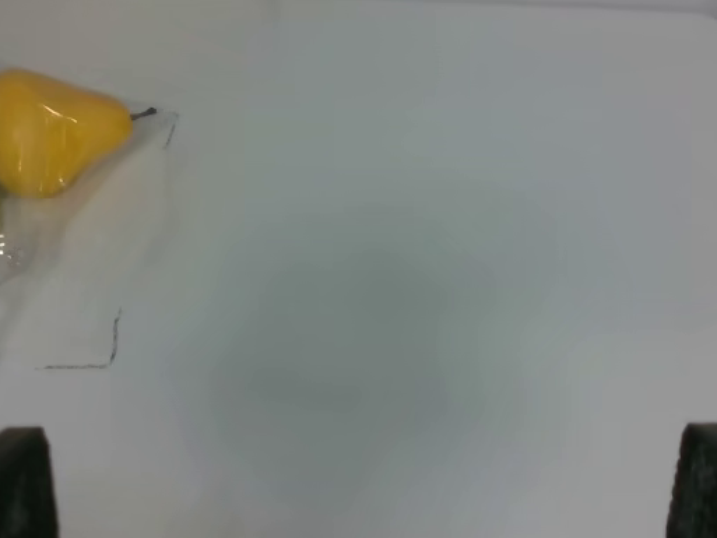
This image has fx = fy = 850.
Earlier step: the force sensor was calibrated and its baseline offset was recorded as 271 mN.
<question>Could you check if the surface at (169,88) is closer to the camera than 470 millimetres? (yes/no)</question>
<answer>No</answer>
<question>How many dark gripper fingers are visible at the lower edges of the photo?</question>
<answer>Two dark gripper fingers are visible.</answer>
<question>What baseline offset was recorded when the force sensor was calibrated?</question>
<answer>The recorded baseline offset was 271 mN.</answer>
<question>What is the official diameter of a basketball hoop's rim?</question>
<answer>The rim of an official basketball hoop has an inner diameter of approximately 45.7 centimetres (18 inches).</answer>
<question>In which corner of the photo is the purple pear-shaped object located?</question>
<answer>The pear-shaped object in the upper left corner is yellow rather than purple.</answer>
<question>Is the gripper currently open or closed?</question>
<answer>The gripper is open.</answer>
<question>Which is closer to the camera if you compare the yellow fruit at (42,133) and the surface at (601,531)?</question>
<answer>The surface at (601,531)</answer>
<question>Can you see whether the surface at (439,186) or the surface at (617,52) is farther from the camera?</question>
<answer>The surface at (617,52)</answer>
